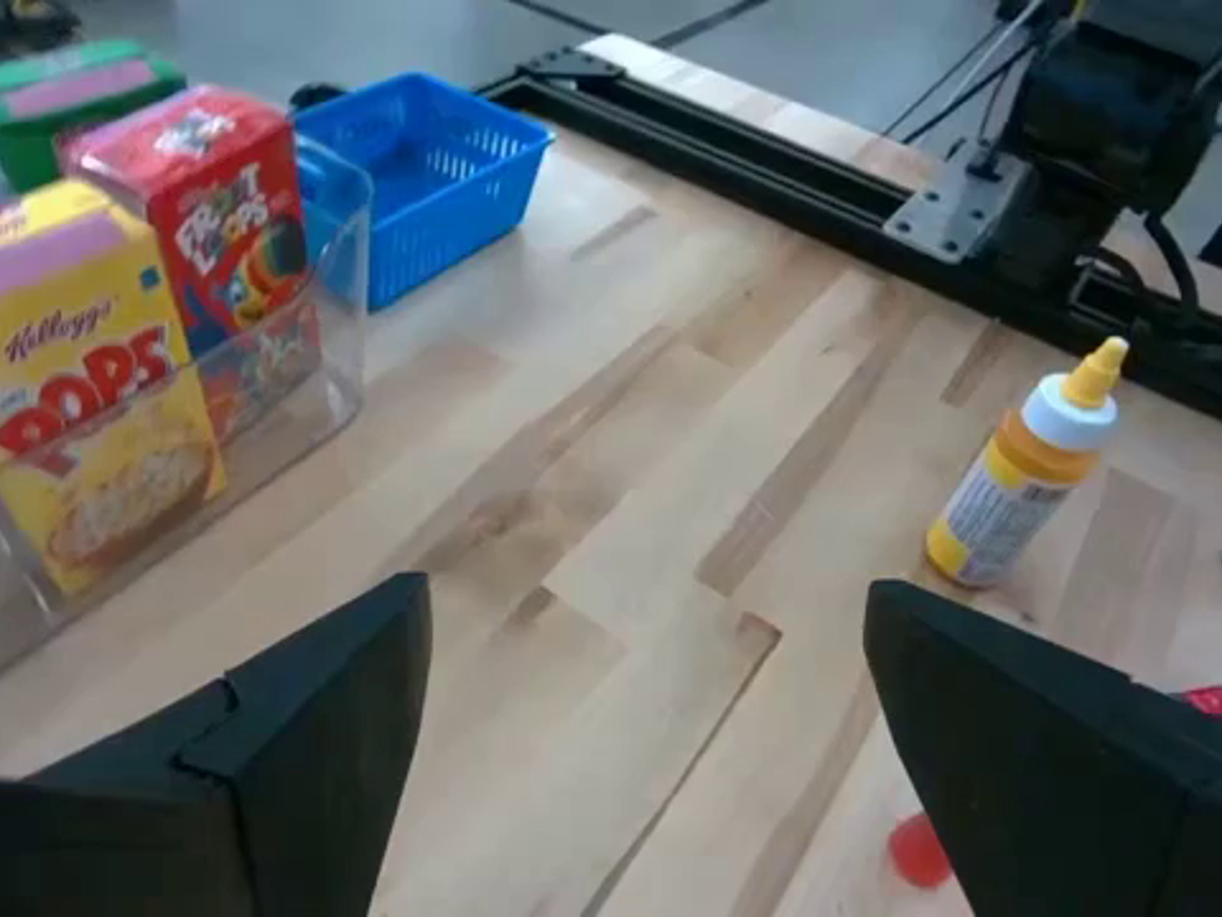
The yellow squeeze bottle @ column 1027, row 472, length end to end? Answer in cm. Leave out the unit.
11.5

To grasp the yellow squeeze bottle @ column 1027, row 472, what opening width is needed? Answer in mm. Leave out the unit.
34

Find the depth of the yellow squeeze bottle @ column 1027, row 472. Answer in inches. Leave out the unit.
12.0

